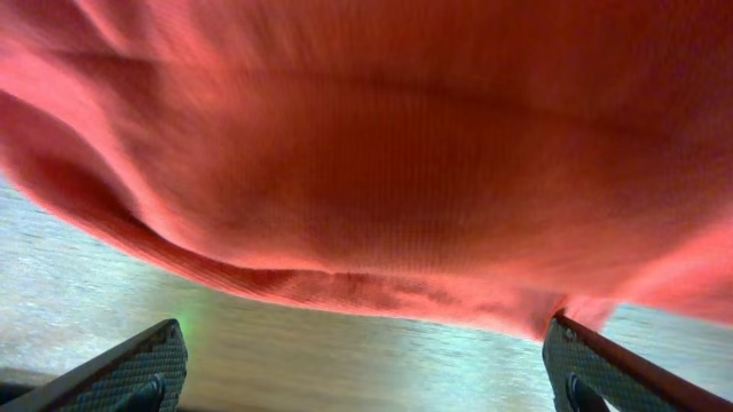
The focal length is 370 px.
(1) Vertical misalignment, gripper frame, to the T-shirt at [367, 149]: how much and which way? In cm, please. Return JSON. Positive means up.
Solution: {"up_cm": 5.0}
